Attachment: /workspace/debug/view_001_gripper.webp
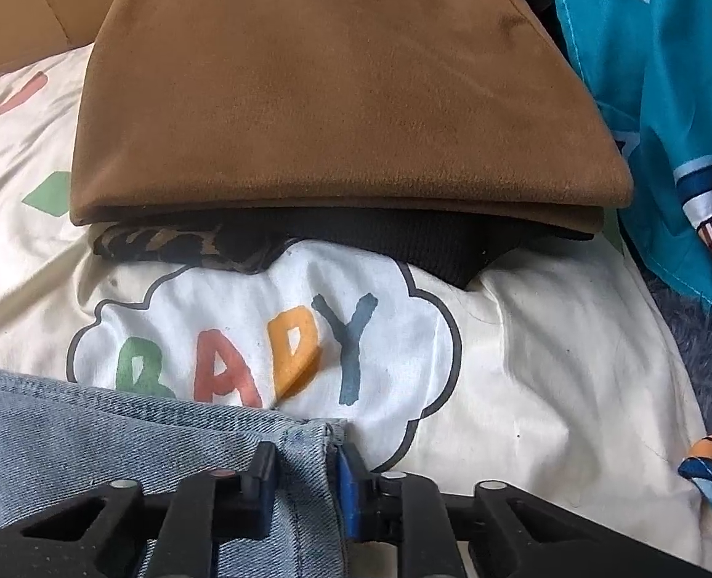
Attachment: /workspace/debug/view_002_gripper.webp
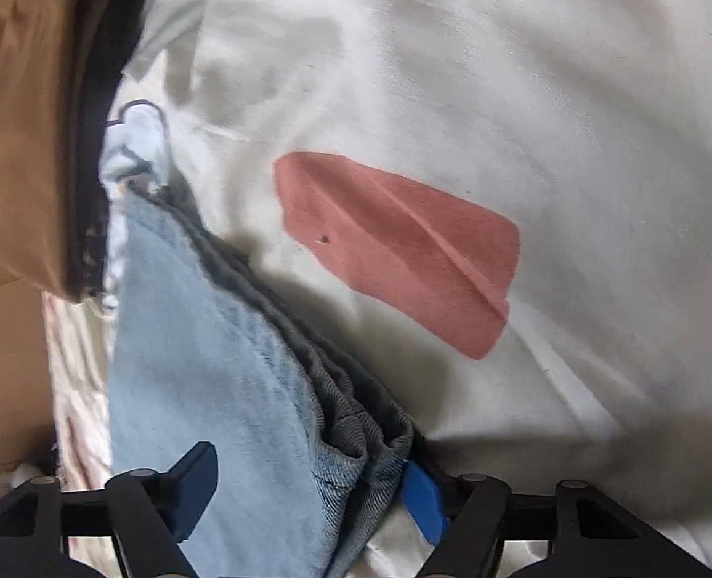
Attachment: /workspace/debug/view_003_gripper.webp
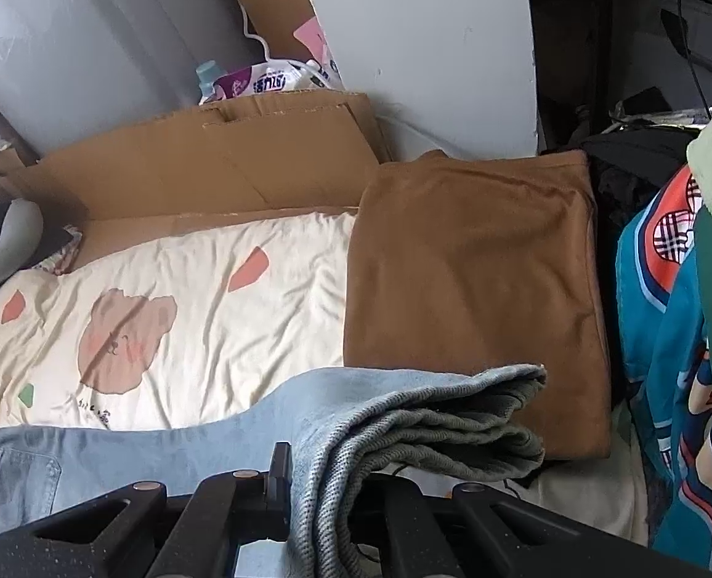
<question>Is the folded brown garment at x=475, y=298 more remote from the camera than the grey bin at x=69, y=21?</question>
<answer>No.</answer>
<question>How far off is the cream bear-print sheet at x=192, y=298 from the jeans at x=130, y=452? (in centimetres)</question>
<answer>26.8 centimetres.</answer>
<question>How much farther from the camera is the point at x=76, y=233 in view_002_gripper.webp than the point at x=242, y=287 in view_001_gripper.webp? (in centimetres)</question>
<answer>10.9 centimetres.</answer>
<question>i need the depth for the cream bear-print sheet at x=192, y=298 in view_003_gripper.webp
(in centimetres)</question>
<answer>70.6 centimetres.</answer>
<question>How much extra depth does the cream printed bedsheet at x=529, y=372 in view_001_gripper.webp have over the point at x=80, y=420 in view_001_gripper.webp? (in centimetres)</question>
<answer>2.7 centimetres.</answer>
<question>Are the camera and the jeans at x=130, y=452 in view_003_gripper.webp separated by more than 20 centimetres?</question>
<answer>Yes.</answer>
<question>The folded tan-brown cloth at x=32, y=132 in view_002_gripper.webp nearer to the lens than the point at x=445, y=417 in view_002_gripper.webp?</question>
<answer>No.</answer>
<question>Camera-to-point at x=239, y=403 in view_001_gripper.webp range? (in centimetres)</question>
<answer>18.0 centimetres.</answer>
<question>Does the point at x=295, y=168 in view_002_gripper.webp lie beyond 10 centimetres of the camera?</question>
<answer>Yes.</answer>
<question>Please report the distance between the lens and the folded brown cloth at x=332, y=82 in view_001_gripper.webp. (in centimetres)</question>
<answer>19.7 centimetres.</answer>
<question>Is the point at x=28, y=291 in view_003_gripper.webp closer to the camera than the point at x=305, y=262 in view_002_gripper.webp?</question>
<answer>No.</answer>
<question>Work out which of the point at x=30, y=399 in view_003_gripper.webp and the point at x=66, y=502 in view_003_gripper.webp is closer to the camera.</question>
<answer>The point at x=66, y=502 in view_003_gripper.webp.</answer>
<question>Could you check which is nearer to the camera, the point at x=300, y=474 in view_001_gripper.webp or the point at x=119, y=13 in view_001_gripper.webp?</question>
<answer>The point at x=300, y=474 in view_001_gripper.webp.</answer>
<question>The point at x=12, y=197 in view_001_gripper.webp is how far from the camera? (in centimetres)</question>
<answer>26.8 centimetres.</answer>
